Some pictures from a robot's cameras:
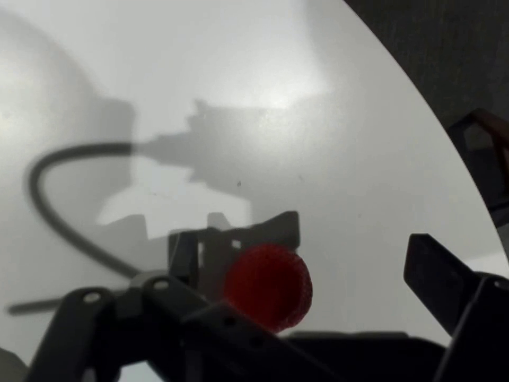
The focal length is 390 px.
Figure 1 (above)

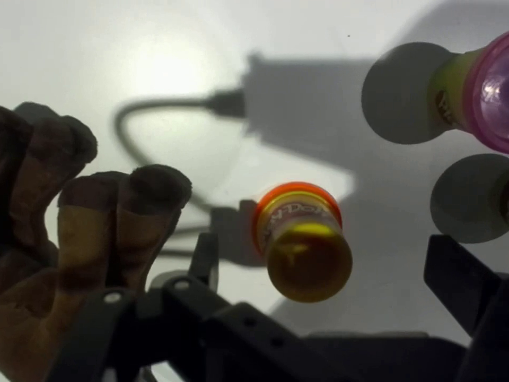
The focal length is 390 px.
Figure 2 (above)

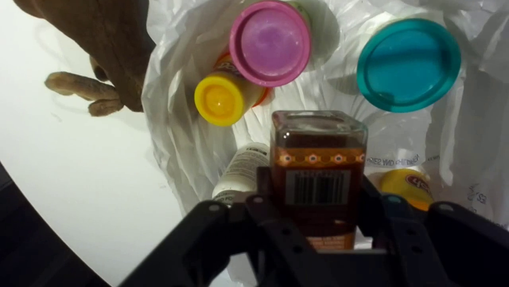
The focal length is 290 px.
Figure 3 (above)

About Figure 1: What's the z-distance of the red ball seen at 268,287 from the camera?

Around 187 millimeters.

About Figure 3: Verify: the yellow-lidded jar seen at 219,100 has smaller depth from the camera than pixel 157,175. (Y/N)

Y

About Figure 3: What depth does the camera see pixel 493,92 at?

Roughly 194 millimeters from the viewpoint.

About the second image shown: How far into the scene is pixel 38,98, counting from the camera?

I'd say 209 millimeters.

